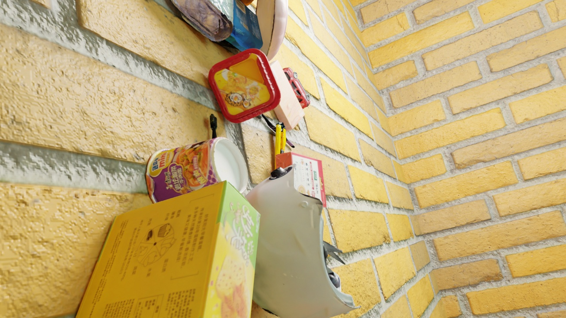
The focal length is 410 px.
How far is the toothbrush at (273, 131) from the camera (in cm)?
93.3
